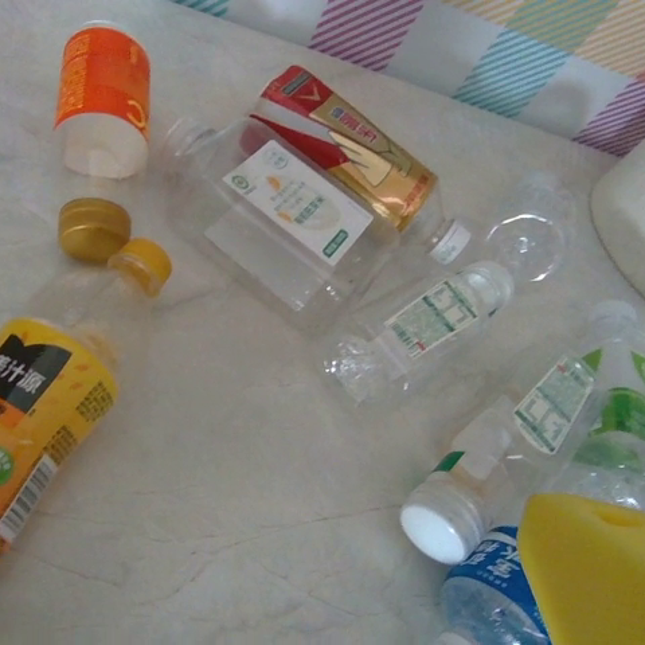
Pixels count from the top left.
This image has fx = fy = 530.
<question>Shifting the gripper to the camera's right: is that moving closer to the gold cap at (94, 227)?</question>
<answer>No</answer>
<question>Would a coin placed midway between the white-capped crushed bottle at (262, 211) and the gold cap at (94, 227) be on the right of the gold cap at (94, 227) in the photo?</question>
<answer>Yes</answer>
